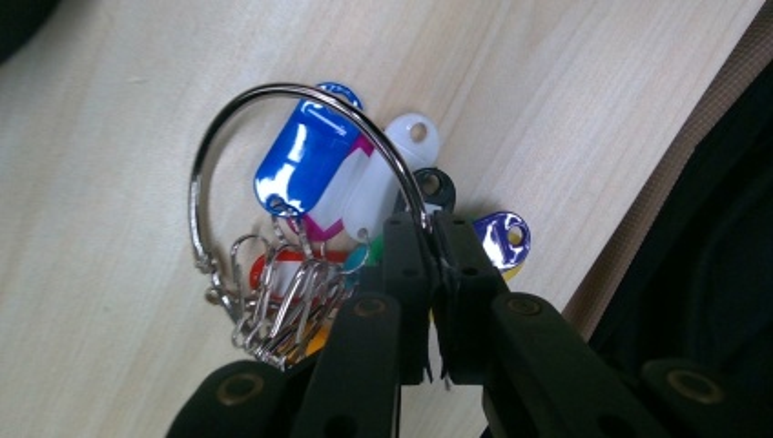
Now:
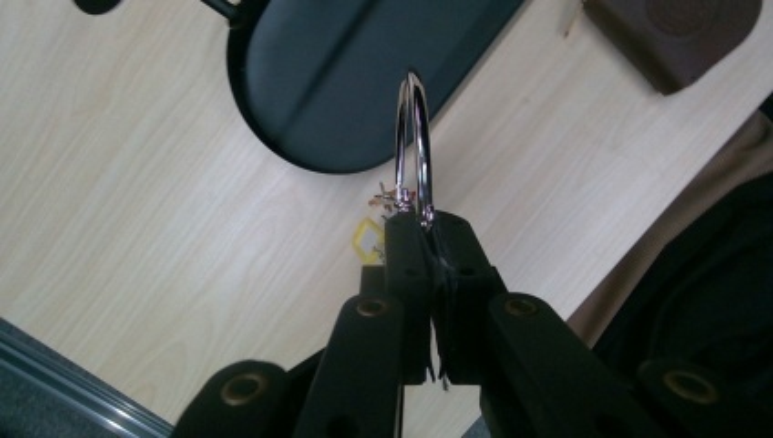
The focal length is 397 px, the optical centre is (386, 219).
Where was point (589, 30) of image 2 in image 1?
out of view
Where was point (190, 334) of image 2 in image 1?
out of view
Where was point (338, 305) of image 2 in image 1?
[44, 419]
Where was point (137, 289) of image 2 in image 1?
out of view
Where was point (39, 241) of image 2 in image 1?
out of view
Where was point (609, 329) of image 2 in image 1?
[614, 307]
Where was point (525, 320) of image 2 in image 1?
on the gripper
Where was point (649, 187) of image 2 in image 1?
[686, 19]
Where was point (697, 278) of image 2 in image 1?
[759, 196]
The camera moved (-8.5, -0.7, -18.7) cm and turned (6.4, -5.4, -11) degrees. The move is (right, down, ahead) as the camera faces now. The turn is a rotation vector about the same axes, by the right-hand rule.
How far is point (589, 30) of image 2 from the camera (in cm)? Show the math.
Same point in image 1: out of view, so can't triangulate
Estimated depth ≈ 30.3 cm
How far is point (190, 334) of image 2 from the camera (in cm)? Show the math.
Same point in image 1: out of view, so can't triangulate
Estimated depth ≈ 33.7 cm
